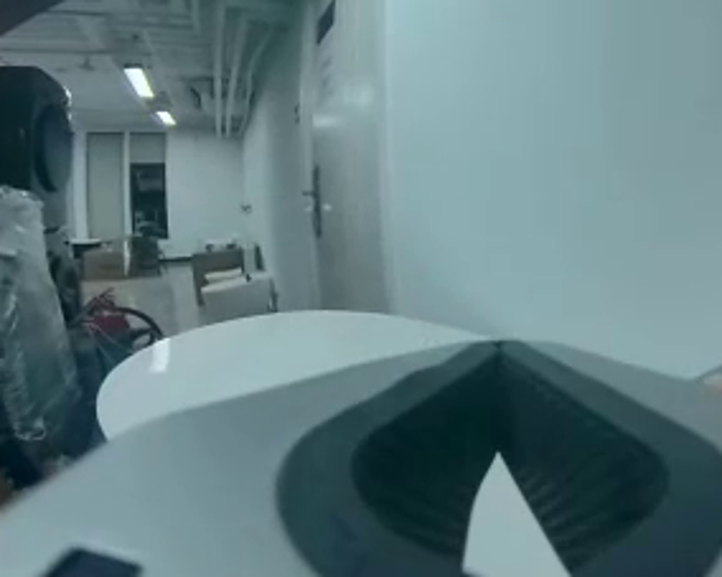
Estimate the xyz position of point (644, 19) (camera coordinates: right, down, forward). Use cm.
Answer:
(25.1, -23.7, 22.4)

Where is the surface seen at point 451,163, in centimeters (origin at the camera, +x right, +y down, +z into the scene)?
(13.2, -18.6, 55.5)

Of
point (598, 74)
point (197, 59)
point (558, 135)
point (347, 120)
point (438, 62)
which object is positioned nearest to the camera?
point (598, 74)

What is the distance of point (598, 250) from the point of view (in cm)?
40.0

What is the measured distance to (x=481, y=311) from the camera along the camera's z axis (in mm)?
658

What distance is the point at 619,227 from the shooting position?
0.361 metres

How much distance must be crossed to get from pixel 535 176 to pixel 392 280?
484mm

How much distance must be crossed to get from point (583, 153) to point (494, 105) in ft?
0.465

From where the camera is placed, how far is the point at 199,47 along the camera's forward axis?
5.654 ft

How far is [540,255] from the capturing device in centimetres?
48.5

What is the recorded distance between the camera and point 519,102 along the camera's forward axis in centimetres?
39.6

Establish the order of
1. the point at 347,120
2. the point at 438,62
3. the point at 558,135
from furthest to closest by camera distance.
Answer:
the point at 347,120 → the point at 438,62 → the point at 558,135

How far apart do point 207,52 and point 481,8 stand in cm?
175.0

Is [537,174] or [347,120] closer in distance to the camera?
[537,174]

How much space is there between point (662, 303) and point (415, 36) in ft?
1.678

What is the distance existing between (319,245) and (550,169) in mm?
826

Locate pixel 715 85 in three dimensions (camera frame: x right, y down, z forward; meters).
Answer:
(0.300, -0.158, 0.202)

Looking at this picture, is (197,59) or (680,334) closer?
(680,334)

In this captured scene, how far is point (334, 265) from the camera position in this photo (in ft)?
3.638

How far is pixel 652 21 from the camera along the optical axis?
0.718 feet

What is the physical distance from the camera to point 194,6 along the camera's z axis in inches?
61.95

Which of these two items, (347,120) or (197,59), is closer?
(347,120)

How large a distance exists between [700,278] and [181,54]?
251.3cm
